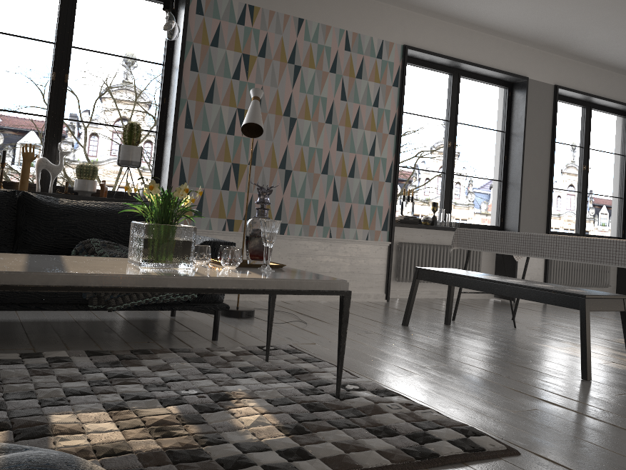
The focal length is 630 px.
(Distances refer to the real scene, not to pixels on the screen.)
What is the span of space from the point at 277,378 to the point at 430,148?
44.2 m

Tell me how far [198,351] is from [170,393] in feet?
2.66

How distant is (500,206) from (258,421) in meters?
5.72

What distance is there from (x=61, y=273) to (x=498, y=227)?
606cm

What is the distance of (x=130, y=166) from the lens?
5.13 metres

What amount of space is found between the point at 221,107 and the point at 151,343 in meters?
2.53

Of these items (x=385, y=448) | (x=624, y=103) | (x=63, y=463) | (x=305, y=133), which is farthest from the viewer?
(x=624, y=103)

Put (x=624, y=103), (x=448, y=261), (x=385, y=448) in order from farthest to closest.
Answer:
(x=624, y=103) → (x=448, y=261) → (x=385, y=448)

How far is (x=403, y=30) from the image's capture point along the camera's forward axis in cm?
634

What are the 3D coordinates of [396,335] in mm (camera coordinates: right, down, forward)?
(582, 693, 4460)

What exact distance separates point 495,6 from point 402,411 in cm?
476

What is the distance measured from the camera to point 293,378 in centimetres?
300

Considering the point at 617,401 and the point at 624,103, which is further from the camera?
the point at 624,103

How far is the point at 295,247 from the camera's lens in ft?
19.3

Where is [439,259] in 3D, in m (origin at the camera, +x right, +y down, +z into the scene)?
(1.40, 0.27, 7.00)

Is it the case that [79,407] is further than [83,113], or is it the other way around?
[83,113]

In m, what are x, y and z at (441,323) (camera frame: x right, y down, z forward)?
(1.05, 0.72, 5.22)

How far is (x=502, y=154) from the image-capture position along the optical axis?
7.40 meters

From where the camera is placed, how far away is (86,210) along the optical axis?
12.8 feet

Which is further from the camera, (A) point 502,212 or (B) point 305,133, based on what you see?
(A) point 502,212

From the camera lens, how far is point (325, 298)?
19.8 ft

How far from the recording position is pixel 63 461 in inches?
40.3

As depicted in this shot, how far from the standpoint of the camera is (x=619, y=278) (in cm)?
861
